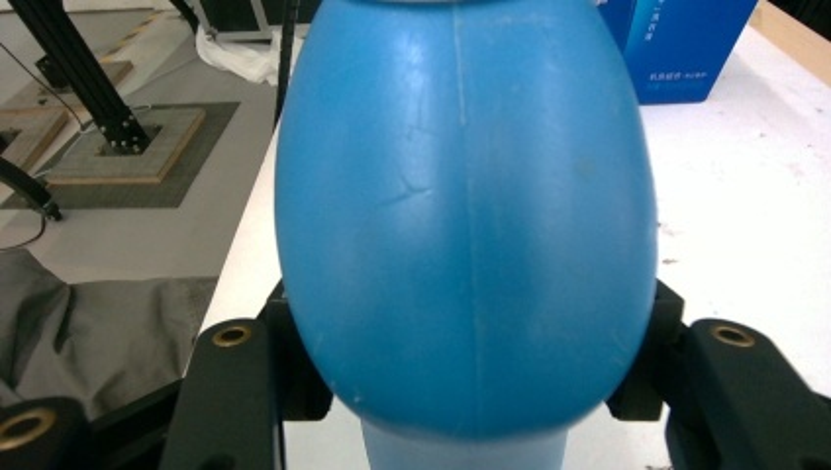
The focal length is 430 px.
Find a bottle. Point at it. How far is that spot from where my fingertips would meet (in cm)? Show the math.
Where the fingertips would meet: at (448, 259), depth ≈ 11.2 cm
Bottle: at (461, 218), depth ≈ 5.3 cm
Ahead = object depth - fingertip depth = 5.3 - 11.2 = -5.9 cm
Right of the fingertips ≈ -0.3 cm
Down from the fingertips ≈ -0.9 cm
Distance = sqrt(ahead^2 + right^2 + down^2) = sqrt((-5.9)^2 + (-0.3)^2 + (-0.9)^2) = 6.0 cm
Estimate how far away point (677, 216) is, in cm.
29.0
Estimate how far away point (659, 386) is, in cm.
7.7
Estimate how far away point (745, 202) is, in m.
0.293
